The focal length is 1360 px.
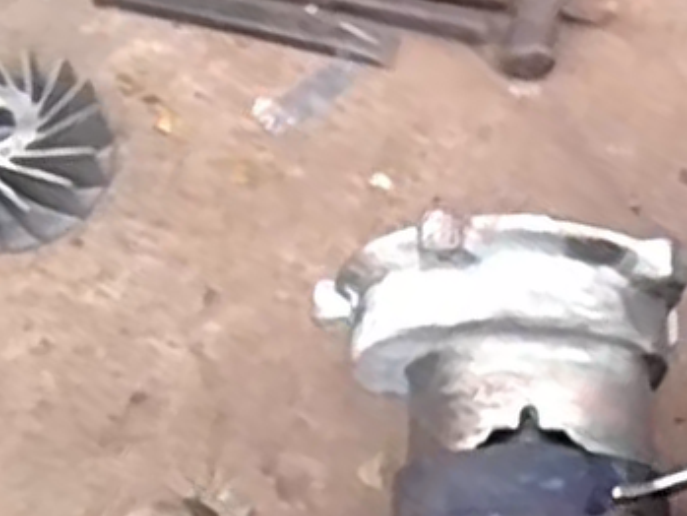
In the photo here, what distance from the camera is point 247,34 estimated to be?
3.320 ft

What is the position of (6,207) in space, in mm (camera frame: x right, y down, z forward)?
(-223, -34, 922)

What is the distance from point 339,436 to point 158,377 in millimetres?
125

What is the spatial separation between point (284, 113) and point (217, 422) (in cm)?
23.6

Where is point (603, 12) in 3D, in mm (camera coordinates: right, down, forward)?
(193, -182, 991)

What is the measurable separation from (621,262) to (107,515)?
36.3 centimetres

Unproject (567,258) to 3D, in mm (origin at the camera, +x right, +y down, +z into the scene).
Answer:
(116, 1, 695)

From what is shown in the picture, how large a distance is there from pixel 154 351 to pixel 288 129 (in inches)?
7.45

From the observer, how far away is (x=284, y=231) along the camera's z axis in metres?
0.94

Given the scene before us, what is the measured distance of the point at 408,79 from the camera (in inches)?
38.93

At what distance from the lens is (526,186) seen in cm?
93.9

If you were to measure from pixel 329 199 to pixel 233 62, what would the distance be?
0.14 metres

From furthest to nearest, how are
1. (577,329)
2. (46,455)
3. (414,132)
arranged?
(414,132) > (46,455) > (577,329)

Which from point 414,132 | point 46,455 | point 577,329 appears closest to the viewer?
point 577,329

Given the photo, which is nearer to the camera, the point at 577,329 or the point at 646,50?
the point at 577,329

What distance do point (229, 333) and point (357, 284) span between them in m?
0.17

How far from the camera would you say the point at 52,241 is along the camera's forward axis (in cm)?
93.8

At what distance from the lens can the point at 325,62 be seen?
3.281 feet

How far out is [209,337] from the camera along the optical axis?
2.970 feet

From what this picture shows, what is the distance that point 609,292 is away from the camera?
0.70 meters

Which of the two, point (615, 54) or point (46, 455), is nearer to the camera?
point (46, 455)

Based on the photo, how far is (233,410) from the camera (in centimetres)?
88.1
